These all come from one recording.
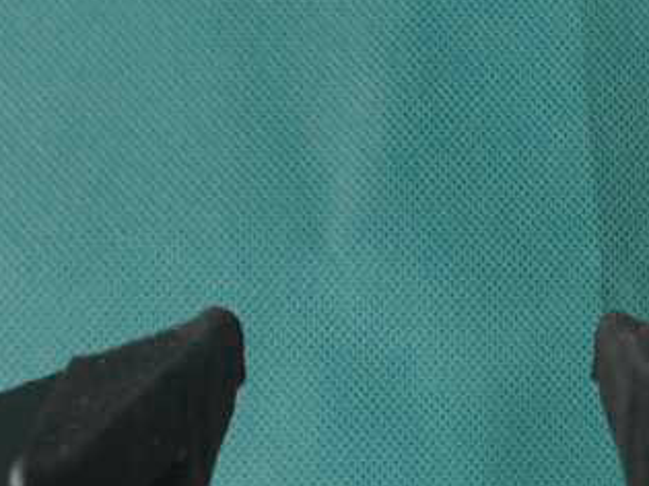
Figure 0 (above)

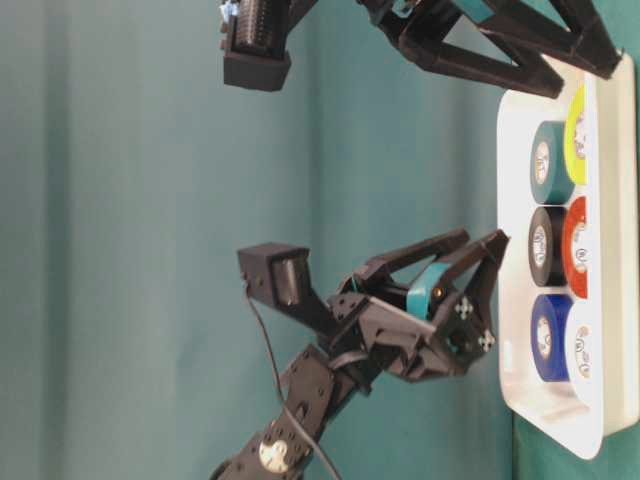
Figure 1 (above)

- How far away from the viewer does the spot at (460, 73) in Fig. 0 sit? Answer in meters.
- The scene depth at the spot at (460, 73) in Fig. 0 is 0.243 m.
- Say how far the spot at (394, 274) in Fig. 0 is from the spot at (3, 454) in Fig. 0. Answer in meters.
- The segment joining the spot at (394, 274) in Fig. 0 and the spot at (3, 454) in Fig. 0 has a length of 0.139 m.
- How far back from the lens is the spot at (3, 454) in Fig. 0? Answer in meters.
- The scene depth at the spot at (3, 454) in Fig. 0 is 0.102 m.
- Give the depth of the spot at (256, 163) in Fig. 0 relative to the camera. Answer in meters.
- In camera coordinates, the spot at (256, 163) in Fig. 0 has a depth of 0.238 m.
